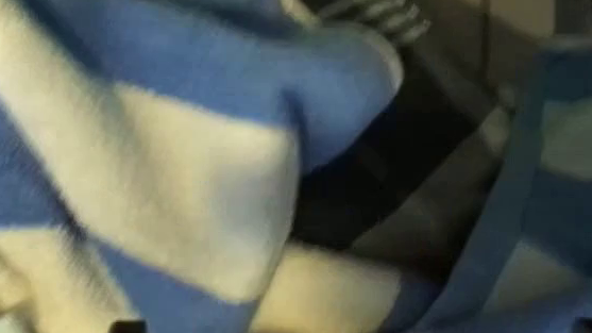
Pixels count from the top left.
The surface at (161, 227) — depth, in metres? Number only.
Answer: 0.33
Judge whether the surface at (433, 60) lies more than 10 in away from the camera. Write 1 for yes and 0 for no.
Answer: 1
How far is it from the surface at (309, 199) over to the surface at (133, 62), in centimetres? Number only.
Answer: 11
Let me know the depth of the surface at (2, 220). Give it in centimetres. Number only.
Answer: 32
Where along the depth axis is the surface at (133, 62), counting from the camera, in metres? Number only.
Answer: 0.34
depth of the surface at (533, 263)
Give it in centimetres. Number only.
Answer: 42
